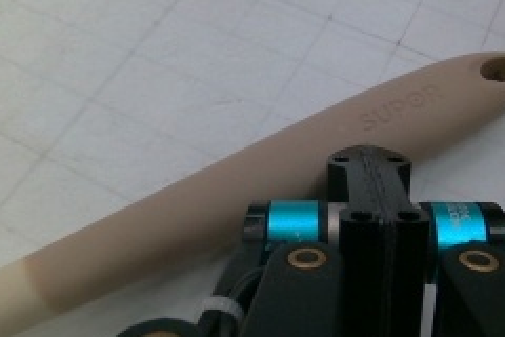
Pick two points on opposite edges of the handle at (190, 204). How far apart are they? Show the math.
Actual size: about 1.5 cm
Edges: (180, 181), (209, 248)
Size in the image = sqrt((209 - 180)^2 + (248 - 181)^2) = 73 px
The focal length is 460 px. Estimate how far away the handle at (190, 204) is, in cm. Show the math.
Depth = focal length * actual size / size in the image = 460 * 1.5 / 73 = 9.5 cm
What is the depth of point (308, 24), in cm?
14.3
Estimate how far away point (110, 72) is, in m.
0.134
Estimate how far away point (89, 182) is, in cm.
11.8
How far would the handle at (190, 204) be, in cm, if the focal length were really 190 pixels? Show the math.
Depth = focal length * actual size / size in the image = 190 * 1.5 / 73 = 3.9 cm
